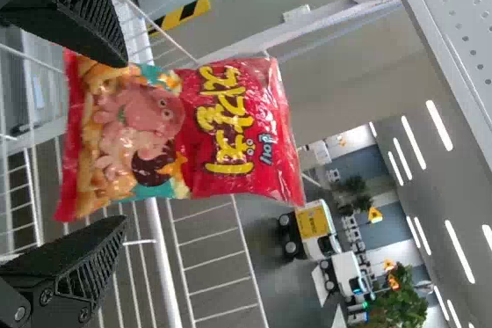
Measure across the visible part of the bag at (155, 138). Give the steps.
Real size ≈ 22.0 cm
Edges: (66, 135), (294, 144)
Size in pixels = √((294 - 66)² + (144 - 135)²) = 228 px
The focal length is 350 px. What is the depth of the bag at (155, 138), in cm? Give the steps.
Distance = focal length × real size / size in pixels = 350 × 22.0 / 228 = 33.8 cm
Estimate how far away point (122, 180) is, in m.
0.289
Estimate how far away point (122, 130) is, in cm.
29.9
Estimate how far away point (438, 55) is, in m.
0.342
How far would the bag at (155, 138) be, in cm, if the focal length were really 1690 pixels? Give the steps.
Distance = focal length × real size / size in pixels = 1690 × 22.0 / 228 = 163.1 cm
